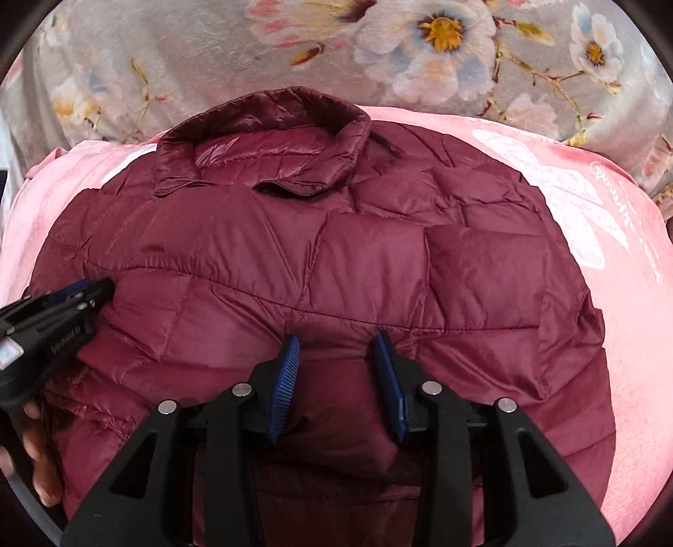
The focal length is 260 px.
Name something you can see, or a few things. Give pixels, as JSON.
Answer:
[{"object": "blanket", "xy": [567, 198]}]

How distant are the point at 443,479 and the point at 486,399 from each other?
0.066 metres

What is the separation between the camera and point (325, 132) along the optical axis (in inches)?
9.49

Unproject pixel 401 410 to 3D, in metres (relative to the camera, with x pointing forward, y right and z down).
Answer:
(0.067, 0.019, 0.040)

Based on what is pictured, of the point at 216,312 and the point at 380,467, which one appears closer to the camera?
the point at 380,467

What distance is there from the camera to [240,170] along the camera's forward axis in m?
0.218

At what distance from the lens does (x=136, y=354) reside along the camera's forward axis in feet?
0.329

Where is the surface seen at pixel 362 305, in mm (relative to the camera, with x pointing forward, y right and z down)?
(119, 12, 15)

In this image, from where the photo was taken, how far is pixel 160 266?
0.418 ft

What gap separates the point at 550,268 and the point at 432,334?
0.092m

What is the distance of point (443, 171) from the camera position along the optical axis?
0.171 meters

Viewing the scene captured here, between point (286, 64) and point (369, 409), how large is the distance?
402 millimetres

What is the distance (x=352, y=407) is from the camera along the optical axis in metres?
0.087

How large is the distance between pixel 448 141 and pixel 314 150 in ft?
0.429

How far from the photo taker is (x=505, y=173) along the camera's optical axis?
186mm

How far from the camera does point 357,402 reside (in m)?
0.089

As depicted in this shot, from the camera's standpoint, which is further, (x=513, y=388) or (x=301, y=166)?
(x=301, y=166)

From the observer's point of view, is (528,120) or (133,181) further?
(528,120)
